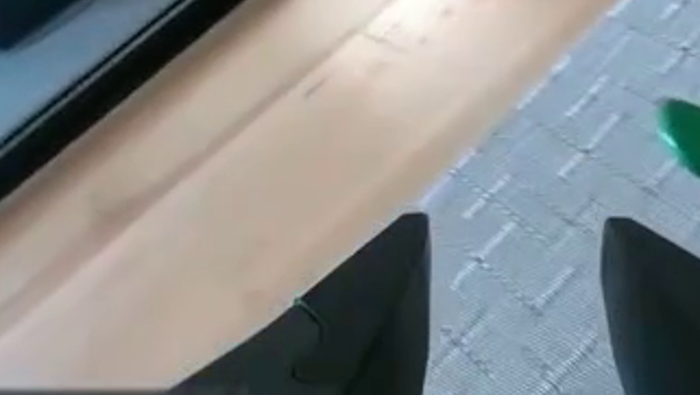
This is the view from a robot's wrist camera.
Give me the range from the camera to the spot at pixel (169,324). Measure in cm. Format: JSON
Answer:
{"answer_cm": 30.7}
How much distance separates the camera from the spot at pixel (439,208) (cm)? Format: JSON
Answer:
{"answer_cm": 26.7}
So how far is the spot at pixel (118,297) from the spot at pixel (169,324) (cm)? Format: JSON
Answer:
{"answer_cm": 3.7}
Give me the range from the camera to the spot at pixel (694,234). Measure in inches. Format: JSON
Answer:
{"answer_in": 8.3}
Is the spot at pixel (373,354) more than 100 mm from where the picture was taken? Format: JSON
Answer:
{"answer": false}
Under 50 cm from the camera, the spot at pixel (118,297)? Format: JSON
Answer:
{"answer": true}
